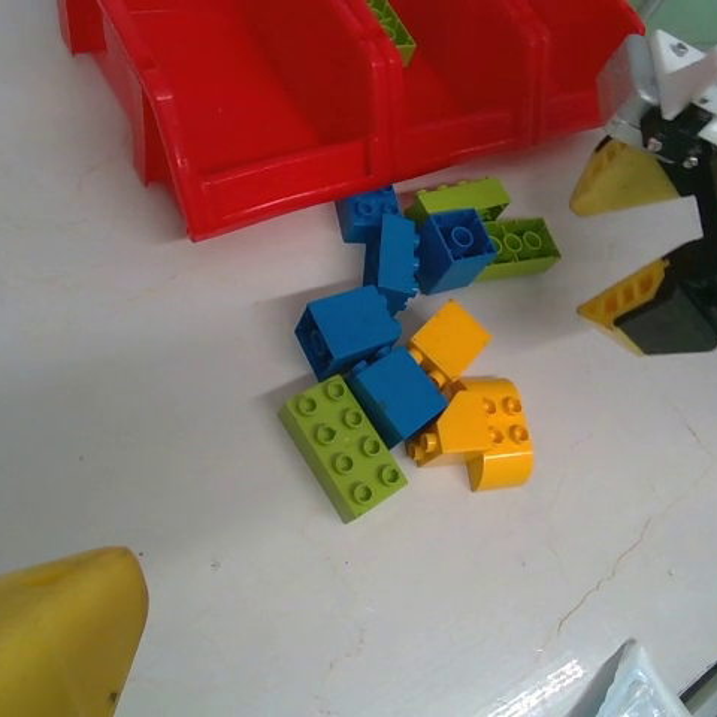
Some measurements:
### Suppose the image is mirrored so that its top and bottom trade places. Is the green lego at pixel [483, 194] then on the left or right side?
Right

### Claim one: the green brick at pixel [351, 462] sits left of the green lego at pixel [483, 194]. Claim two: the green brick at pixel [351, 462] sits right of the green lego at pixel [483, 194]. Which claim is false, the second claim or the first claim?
The second claim

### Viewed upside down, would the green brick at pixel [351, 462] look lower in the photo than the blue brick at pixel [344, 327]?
No

